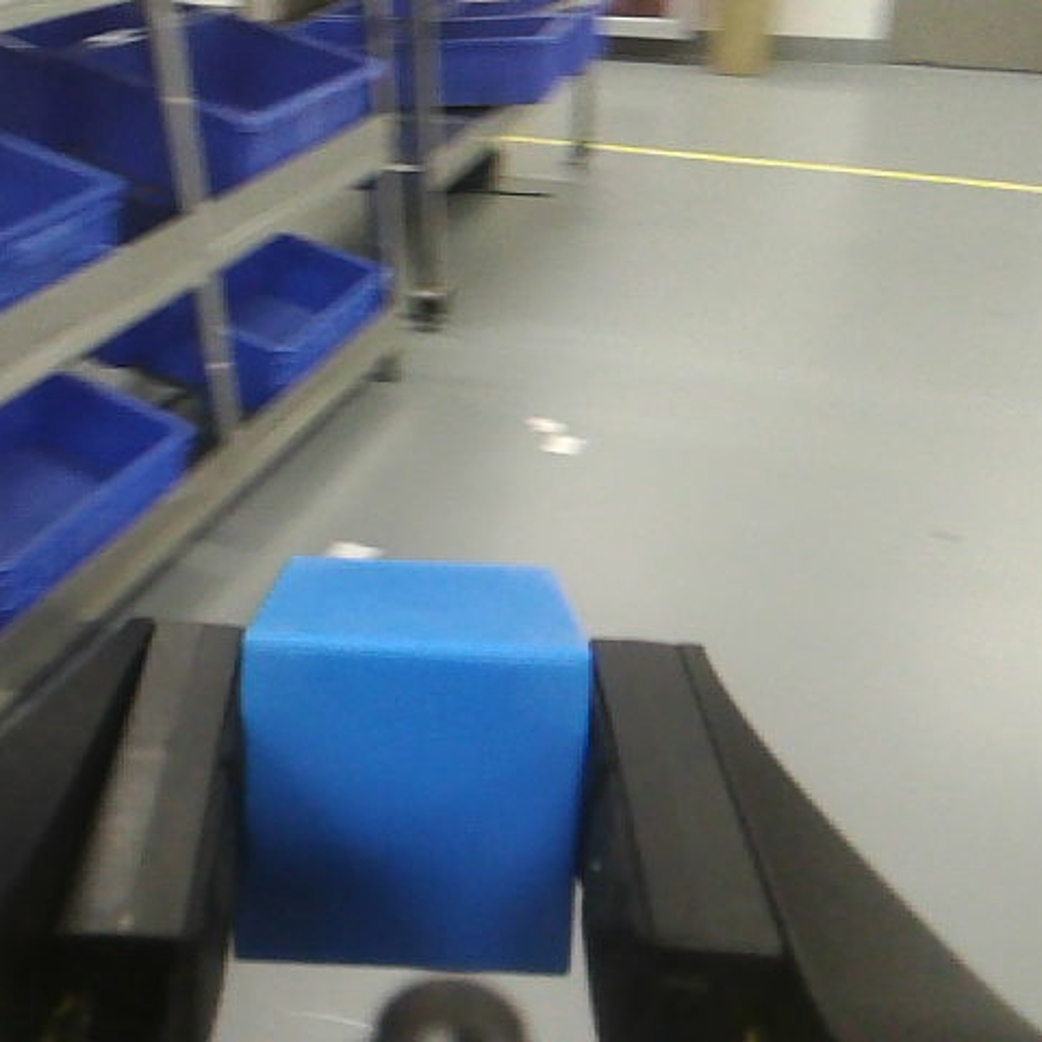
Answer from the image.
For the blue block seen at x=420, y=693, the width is 3.3 centimetres.
